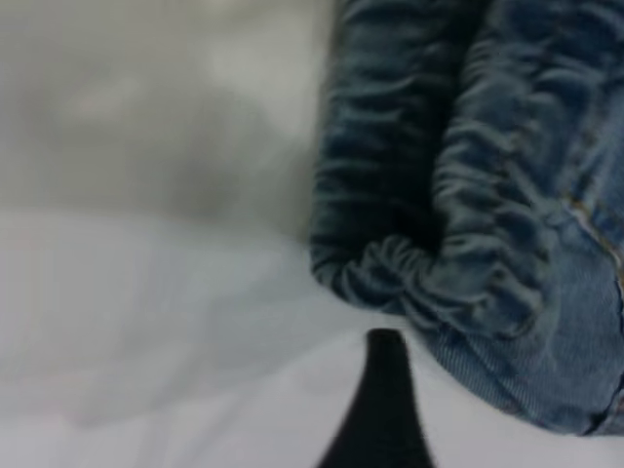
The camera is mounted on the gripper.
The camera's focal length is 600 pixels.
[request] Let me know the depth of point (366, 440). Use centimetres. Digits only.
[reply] 8.6
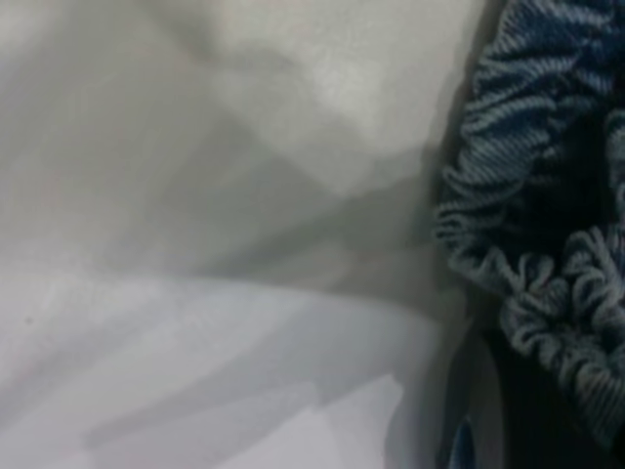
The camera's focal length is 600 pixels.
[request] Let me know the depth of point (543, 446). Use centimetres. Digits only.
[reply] 8.6
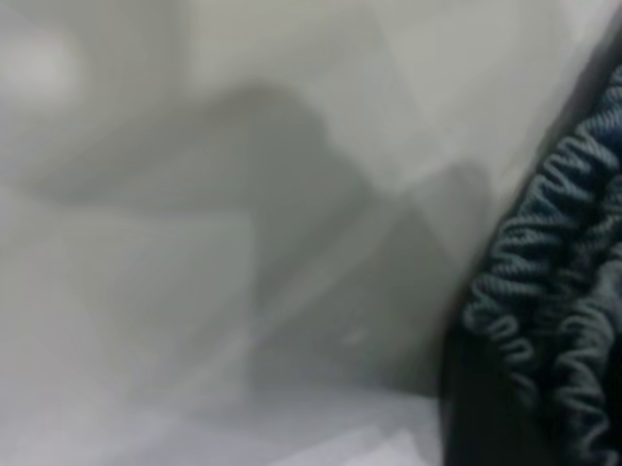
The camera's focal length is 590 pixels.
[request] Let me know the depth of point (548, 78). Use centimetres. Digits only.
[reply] 12.8
